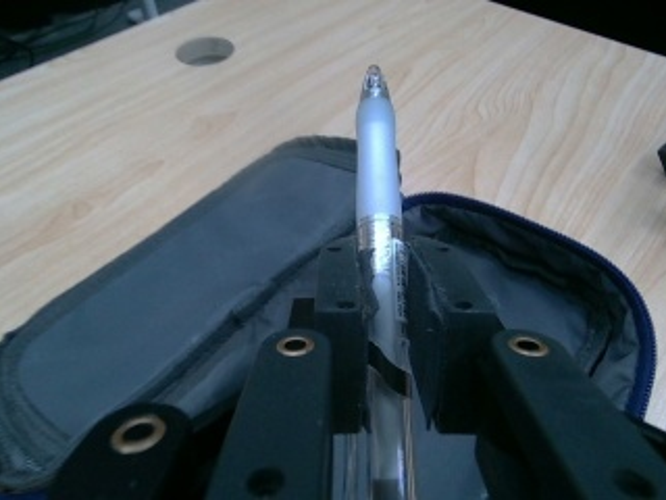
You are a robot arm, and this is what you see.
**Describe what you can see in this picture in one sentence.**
A black gripper holds a pen with a white grip and a clear barrel over an open grey pouch with a dark blue zip, on a light wood-grain table.

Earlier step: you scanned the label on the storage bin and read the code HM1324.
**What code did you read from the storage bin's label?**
The code on the storage bin's label was HM1324.

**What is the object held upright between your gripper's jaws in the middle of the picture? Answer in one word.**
Pen

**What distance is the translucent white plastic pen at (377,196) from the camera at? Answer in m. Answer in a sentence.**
I'd estimate 0.123 m.

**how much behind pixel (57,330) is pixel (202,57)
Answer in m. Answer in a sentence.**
Pixel (202,57) sits 0.182 m further back.

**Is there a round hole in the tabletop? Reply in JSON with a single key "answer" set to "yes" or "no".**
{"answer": "yes"}

